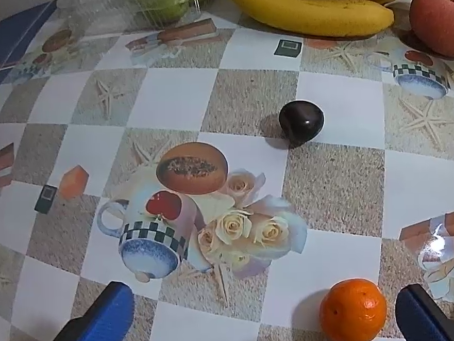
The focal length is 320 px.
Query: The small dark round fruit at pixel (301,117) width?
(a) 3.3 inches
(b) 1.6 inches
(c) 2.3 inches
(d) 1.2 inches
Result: d
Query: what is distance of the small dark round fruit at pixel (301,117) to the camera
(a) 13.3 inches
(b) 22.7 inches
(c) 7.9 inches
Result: c
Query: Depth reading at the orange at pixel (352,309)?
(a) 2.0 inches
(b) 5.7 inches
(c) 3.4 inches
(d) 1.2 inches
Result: b
